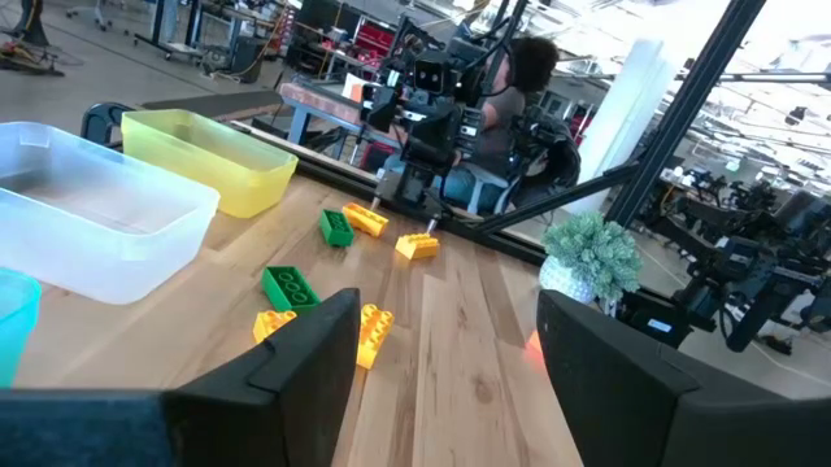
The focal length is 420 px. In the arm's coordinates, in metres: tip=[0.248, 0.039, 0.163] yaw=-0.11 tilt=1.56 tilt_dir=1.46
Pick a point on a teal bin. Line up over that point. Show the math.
Teal bin: at (21, 305)
Spot straight below the gripper: below the picture
Gap right in the picture ≈ -0.184 m
Gap up in the picture ≈ 0.094 m
Picture right, in the arm's axes = (cos(yaw), sin(yaw)) = (cos(-0.11), sin(-0.11)) = (0.994, -0.110)
Picture up, in the arm's axes = (-sin(yaw), cos(yaw)) = (0.110, 0.994)
Move = gap right × picture right + gap up × picture up = -0.184 × (0.994, -0.110) + 0.094 × (0.110, 0.994) = (-0.173, 0.114) m
Goal = tip + move = (0.248, 0.039) + (-0.173, 0.114) = (0.075, 0.153) m
Length of the move = √((-0.173)² + 0.114²) = 0.207 m
Lined up before moving (within 0.02 m)? 0.207 ≥ 0.02, so no
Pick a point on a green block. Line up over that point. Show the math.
Green block: at (290, 292)
Spot straight below the gripper: below the picture
Gap right in the picture ≈ -0.075 m
Gap up in the picture ≈ 0.243 m
Picture right, in the arm's axes = (cos(yaw), sin(yaw)) = (cos(-0.11), sin(-0.11)) = (0.994, -0.110)
Picture up, in the arm's axes = (-sin(yaw), cos(yaw)) = (0.110, 0.994)
Move = gap right × picture right + gap up × picture up = -0.075 × (0.994, -0.110) + 0.243 × (0.110, 0.994) = (-0.048, 0.250) m
Goal = tip + move = (0.248, 0.039) + (-0.048, 0.250) = (0.200, 0.289) m
Length of the move = √((-0.048)² + 0.250²) = 0.255 m
Lined up before moving (within 0.02 m)? 0.255 ≥ 0.02, so no
